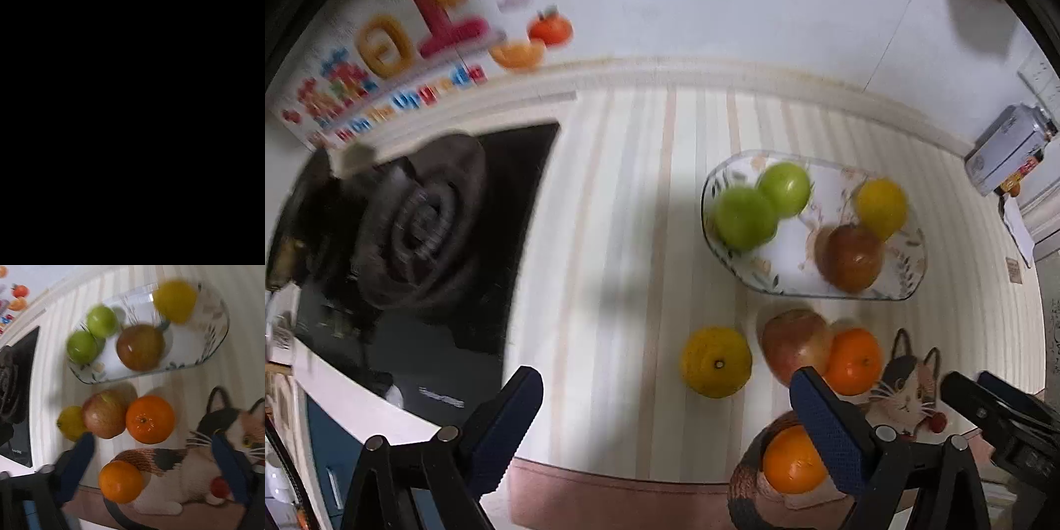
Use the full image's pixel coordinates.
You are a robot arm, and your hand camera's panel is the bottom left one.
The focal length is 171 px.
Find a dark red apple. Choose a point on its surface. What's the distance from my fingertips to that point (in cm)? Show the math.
Where the fingertips would meet: pixel (153, 435), depth ≈ 12.9 cm
Dark red apple: pixel (141, 347), depth ≈ 20.0 cm
Forward = object depth − fingertip depth = 20.0 − 12.9 = 7.1 cm
Right of the fingertips ≈ -1.4 cm
Down from the fingertips ≈ -8.5 cm
Total distance = √(forward² + right² + down²) = √(7.1² + (-1.4)² + (-8.5)²) = 11.2 cm
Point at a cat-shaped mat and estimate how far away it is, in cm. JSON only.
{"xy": [181, 479], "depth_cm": 21.1}
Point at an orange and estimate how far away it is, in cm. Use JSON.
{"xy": [150, 418], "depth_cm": 19.3}
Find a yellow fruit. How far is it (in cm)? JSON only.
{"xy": [176, 302], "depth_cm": 20.2}
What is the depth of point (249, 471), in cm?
6.9
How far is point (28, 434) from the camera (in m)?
0.337
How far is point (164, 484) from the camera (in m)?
0.217
